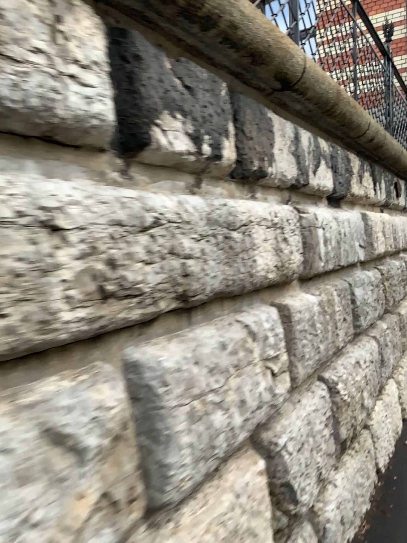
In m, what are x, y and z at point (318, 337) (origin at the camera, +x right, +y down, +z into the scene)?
(0.56, 0.35, 2.20)

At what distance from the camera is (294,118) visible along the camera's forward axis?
229cm

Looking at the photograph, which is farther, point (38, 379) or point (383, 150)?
point (383, 150)

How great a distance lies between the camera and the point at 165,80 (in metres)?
1.30

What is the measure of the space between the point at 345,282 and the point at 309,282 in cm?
44

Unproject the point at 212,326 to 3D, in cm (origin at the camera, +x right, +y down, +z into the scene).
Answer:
(3, 19, 142)

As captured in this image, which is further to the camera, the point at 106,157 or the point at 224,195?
the point at 224,195

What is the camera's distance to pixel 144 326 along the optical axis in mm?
1238

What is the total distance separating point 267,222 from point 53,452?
1.19 m

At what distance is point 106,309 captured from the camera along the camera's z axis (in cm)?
100

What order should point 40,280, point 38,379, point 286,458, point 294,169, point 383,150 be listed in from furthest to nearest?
1. point 383,150
2. point 294,169
3. point 286,458
4. point 38,379
5. point 40,280

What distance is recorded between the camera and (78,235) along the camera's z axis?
936 mm

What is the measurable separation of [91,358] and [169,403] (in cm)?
24

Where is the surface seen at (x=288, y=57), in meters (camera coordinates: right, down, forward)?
(0.34, -0.82, 1.79)

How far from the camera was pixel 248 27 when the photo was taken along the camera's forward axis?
1.47 metres

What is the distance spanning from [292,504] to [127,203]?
137cm

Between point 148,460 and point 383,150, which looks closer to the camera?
point 148,460

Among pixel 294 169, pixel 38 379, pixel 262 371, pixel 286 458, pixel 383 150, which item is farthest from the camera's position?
pixel 383 150

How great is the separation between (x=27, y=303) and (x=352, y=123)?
8.09 ft

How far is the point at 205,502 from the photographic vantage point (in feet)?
4.14

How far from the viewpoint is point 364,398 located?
2756 mm

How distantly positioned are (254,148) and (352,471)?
176 cm

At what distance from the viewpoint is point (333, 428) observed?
87.4 inches
